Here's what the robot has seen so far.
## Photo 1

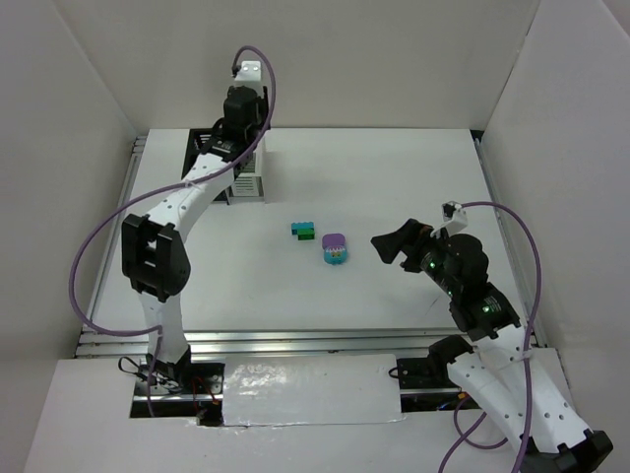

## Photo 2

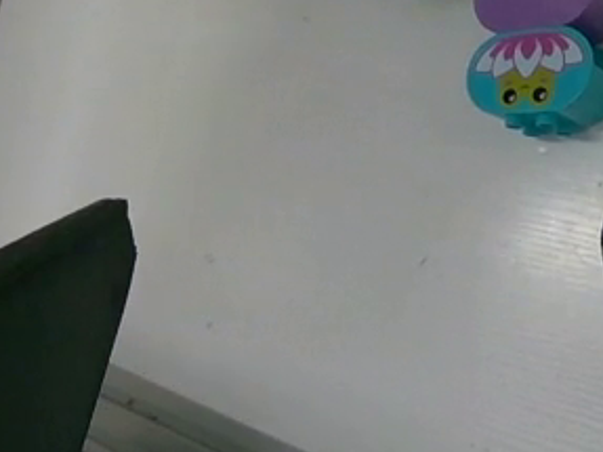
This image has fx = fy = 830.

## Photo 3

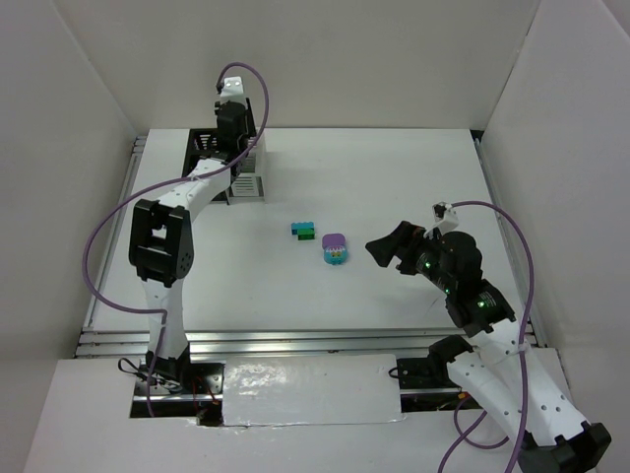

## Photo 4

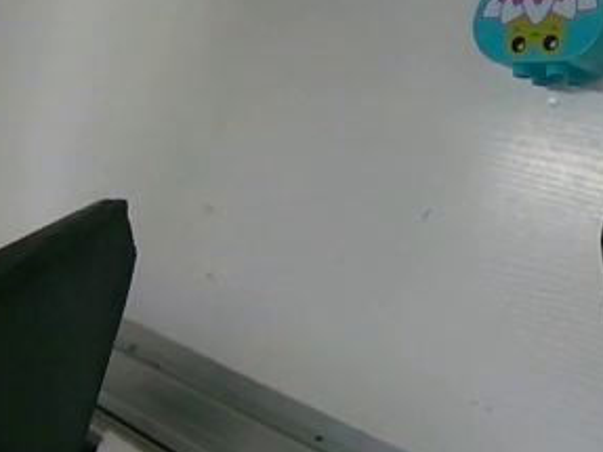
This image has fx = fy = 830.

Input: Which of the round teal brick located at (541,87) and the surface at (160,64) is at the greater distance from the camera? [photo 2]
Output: The surface at (160,64).
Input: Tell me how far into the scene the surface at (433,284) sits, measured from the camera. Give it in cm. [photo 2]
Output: About 40.7 cm.
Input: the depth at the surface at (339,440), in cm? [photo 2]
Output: About 43.8 cm.
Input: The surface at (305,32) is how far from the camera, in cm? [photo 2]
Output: About 49.8 cm.
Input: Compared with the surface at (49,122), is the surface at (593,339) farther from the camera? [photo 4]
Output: No.
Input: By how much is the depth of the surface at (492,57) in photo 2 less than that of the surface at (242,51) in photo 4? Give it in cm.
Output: 14.3 cm.
